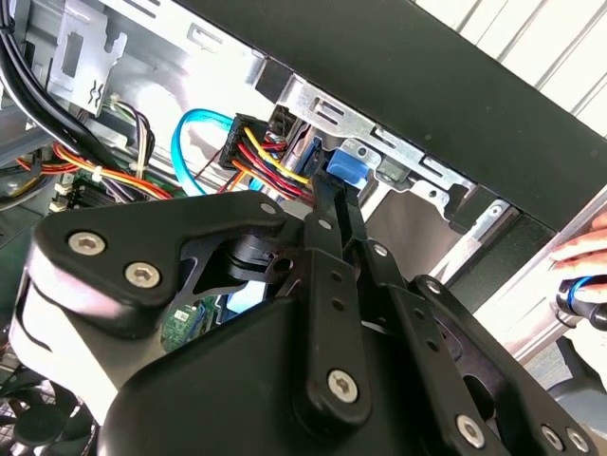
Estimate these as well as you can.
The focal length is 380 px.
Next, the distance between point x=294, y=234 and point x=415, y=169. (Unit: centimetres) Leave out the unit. 5.7
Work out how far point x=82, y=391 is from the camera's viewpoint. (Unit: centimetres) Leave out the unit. 6.7
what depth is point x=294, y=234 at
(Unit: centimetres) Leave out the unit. 11.9
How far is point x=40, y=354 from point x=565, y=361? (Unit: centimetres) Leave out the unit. 78.7
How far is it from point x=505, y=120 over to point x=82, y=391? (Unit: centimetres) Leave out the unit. 14.0
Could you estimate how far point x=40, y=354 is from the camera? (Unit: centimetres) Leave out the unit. 7.5
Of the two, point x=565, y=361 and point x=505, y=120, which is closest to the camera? point x=505, y=120
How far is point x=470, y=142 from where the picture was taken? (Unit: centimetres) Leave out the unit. 13.1
